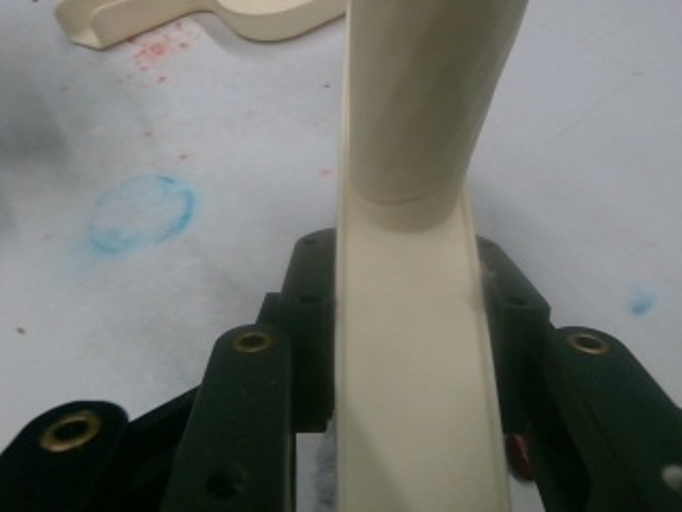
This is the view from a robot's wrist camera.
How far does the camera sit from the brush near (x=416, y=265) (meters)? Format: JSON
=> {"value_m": 0.090}
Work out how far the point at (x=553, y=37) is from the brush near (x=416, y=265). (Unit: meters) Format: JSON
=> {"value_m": 0.234}
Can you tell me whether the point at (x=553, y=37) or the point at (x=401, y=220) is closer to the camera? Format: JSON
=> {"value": "point at (x=401, y=220)"}
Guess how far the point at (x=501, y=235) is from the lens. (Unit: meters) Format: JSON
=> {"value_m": 0.188}
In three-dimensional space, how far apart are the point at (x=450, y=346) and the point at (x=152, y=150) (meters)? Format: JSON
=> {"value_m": 0.206}
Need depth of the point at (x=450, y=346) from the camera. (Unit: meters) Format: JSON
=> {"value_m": 0.080}
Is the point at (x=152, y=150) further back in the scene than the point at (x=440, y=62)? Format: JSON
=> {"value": true}
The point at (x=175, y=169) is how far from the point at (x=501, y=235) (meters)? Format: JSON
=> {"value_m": 0.155}
